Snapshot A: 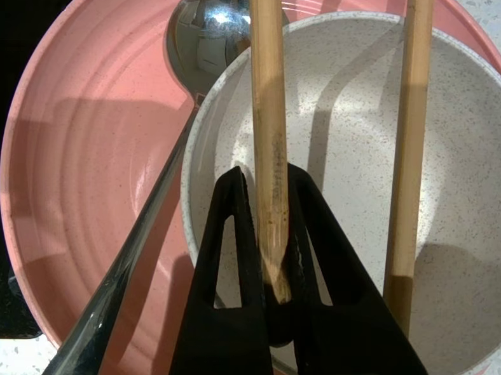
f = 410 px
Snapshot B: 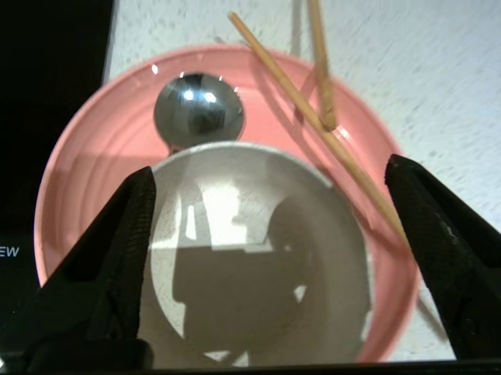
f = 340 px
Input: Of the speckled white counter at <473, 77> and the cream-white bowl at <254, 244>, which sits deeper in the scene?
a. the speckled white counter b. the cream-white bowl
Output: a
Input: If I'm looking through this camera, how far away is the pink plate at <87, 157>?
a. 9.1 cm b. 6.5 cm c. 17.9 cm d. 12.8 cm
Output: c
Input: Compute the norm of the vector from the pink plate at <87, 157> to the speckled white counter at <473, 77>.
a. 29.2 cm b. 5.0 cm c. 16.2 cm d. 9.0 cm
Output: a
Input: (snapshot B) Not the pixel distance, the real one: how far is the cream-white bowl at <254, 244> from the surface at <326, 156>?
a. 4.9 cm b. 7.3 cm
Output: b
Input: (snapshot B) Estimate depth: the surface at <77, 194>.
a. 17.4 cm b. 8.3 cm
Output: a
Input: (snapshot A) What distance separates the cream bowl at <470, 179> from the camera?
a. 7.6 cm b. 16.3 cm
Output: b
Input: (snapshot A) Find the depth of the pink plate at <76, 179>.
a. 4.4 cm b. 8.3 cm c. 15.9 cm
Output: c
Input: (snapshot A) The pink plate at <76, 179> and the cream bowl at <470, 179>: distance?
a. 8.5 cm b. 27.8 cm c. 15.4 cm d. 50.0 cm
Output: c
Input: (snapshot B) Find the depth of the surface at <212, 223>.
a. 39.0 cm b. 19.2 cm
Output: b
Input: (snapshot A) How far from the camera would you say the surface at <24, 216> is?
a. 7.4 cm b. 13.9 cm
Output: b
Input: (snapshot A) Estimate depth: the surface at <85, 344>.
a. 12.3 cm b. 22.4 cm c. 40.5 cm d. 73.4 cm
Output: a
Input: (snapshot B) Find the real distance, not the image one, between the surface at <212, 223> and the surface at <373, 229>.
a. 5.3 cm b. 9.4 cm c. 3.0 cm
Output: b
